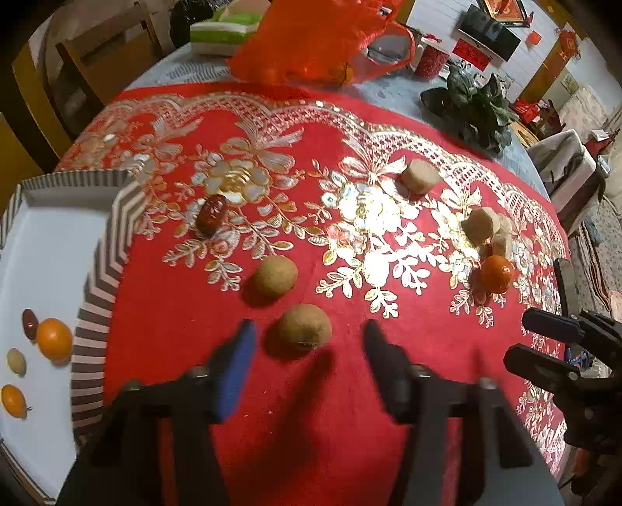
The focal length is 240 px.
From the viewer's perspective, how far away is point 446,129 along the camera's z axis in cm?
26.8

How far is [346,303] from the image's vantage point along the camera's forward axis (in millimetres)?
153

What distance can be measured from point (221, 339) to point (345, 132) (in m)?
0.215

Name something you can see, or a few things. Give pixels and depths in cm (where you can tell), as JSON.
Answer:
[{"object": "orange", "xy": [497, 273], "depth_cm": 15.3}, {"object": "white tray", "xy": [43, 249]}, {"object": "red date", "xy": [212, 215], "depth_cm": 14.6}, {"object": "brown kiwi", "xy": [304, 327], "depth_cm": 11.9}]

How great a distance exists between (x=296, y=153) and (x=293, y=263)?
108mm

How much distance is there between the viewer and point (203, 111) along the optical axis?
8.00 inches

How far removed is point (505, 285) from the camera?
0.492 feet

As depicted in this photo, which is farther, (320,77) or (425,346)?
(320,77)

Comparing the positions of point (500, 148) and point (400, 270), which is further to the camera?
point (500, 148)

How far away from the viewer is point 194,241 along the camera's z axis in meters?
0.152

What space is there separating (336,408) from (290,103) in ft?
0.936

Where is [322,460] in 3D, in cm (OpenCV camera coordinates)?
(0.9, 12.5, 11.2)

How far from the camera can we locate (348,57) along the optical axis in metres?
0.177

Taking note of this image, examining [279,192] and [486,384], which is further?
[279,192]

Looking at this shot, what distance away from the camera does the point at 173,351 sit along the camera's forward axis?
12.4 centimetres

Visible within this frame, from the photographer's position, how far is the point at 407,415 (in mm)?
62

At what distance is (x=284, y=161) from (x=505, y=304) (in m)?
0.249

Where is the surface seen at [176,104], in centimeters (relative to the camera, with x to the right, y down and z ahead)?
(-15.7, -18.7, 20.5)
